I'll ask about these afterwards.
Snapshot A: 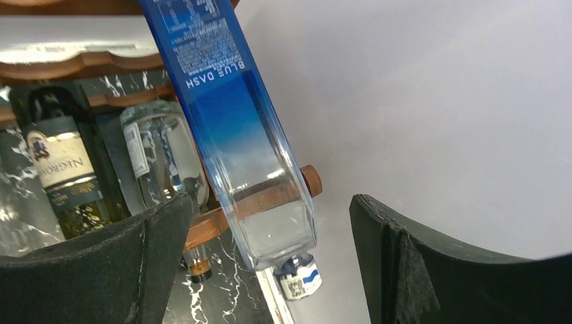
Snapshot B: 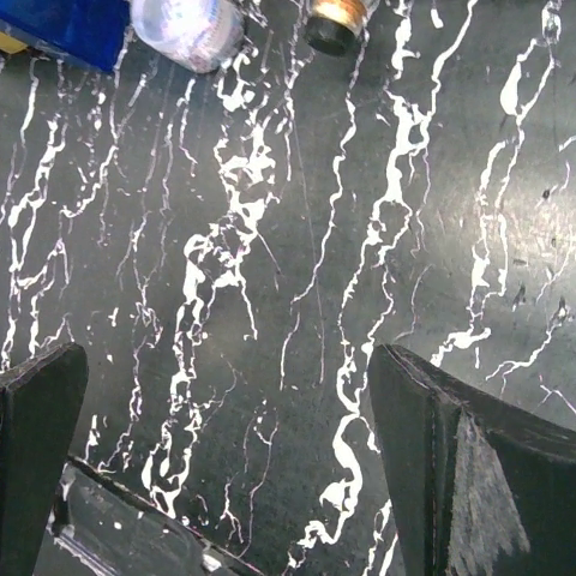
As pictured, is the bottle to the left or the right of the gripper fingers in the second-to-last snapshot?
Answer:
left
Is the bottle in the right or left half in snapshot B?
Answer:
left
